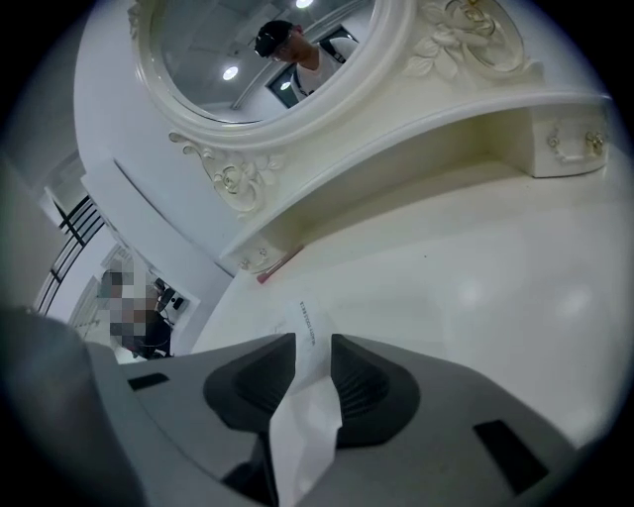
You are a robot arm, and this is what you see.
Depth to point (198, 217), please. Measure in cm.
55.8 centimeters
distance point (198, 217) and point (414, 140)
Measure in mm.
771 millimeters
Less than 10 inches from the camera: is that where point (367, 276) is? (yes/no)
yes
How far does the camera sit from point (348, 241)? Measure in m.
0.200 meters
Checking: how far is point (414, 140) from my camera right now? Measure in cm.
14.9 centimeters
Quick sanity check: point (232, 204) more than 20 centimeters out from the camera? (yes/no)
yes
